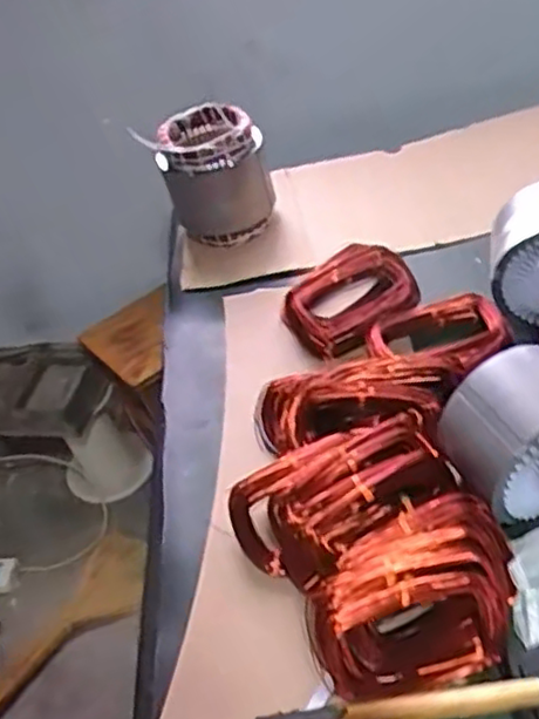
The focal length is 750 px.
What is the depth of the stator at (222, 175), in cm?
113.7
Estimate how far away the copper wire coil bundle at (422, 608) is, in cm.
70.5
